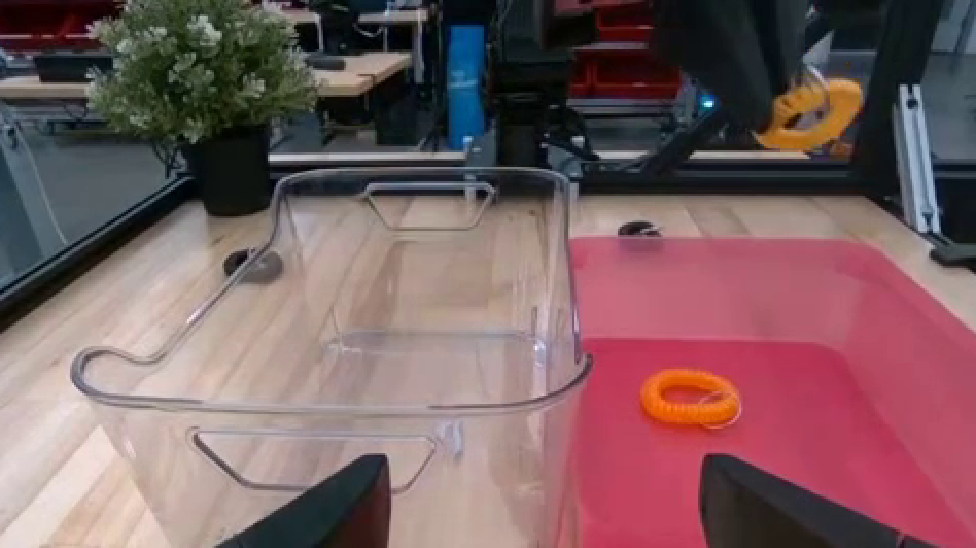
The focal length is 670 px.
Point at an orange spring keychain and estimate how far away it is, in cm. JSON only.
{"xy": [711, 415], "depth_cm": 36.4}
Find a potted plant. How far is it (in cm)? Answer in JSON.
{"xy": [211, 77], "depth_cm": 57.9}
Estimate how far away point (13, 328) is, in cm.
48.1
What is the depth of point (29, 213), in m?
2.826
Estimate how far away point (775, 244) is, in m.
0.415
